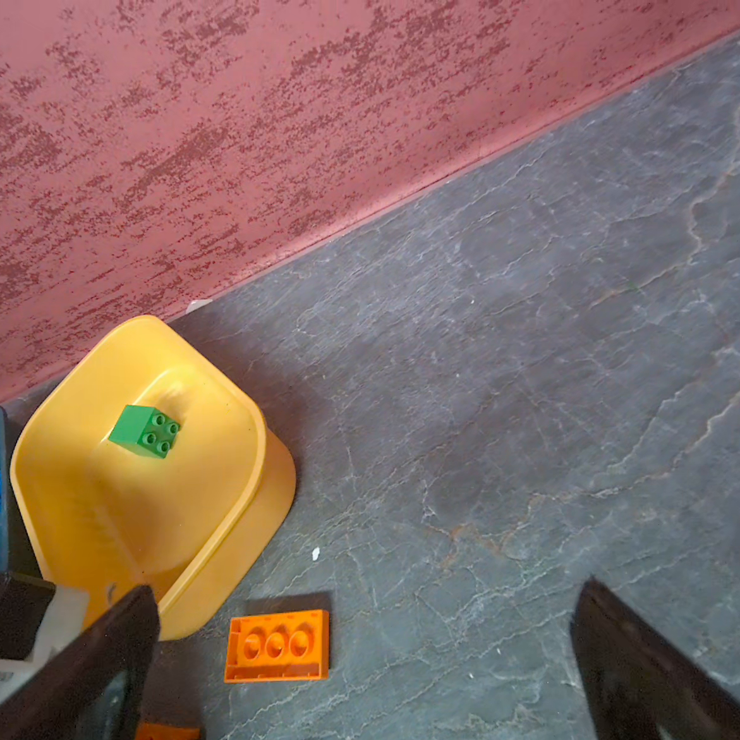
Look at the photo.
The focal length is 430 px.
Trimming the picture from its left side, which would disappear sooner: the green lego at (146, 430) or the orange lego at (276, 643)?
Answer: the green lego
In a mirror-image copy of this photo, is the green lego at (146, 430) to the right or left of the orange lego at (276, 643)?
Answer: right
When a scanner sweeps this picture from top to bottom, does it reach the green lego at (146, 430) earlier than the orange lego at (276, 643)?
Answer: yes
